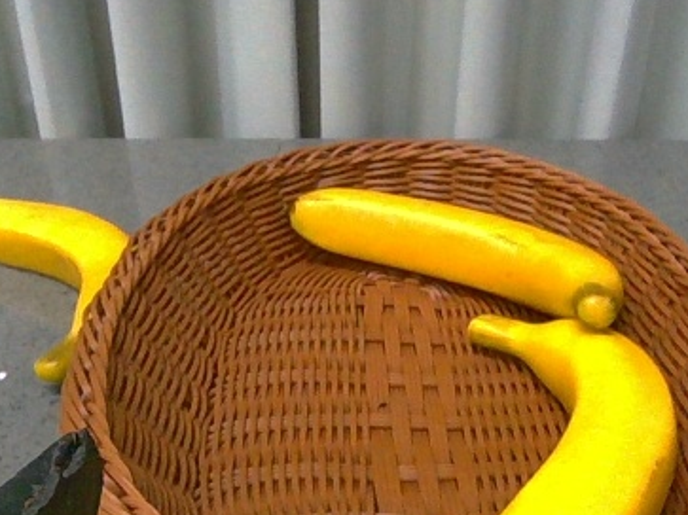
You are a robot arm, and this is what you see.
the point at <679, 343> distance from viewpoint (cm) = 32
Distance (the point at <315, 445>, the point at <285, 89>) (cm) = 41
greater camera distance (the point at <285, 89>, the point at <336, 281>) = point at <285, 89>
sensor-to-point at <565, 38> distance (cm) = 64
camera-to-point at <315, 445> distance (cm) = 31
